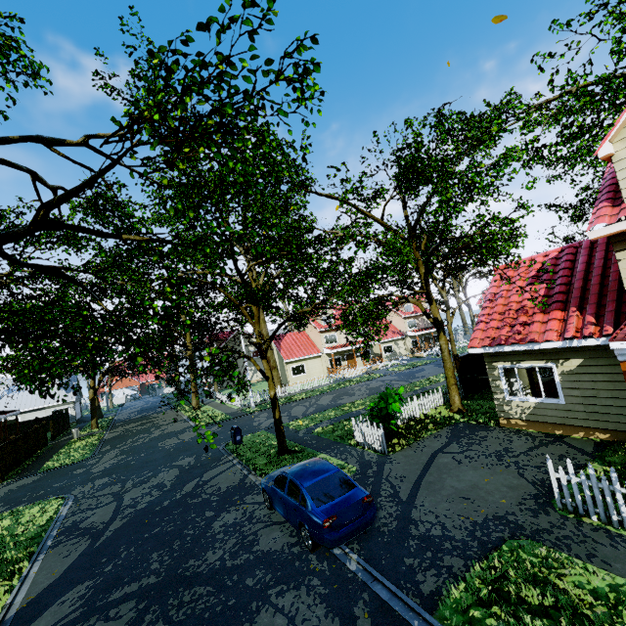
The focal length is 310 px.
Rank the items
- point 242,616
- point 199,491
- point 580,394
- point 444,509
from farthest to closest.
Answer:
point 199,491
point 580,394
point 444,509
point 242,616

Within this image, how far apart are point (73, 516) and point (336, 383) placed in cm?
2495

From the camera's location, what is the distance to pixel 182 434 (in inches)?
922

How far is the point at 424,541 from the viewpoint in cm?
707

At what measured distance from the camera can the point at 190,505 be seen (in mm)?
11297

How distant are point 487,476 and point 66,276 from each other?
1135cm

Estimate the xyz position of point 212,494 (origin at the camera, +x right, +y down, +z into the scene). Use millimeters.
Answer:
(-3799, 6875, 11859)

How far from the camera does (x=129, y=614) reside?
6.61 m

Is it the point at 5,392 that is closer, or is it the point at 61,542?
the point at 61,542

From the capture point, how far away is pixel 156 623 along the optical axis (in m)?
6.25

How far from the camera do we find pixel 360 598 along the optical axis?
19.6 ft

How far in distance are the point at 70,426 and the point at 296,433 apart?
36.8 meters

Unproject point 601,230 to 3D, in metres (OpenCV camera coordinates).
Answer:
(7.70, -2.21, 8.37)

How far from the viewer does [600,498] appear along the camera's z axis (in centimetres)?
653

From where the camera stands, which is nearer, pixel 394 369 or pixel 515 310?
pixel 515 310

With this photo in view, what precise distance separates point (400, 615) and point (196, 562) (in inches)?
206

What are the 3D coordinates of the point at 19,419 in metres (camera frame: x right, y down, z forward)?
(-37.03, 13.37, 39.44)

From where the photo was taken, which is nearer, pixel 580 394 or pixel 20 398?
pixel 580 394

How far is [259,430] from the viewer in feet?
66.4

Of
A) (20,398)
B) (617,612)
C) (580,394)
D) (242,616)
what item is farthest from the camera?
(20,398)

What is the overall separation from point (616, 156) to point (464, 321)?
216ft

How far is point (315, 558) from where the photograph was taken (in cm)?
732

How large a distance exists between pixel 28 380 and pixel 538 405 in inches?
621
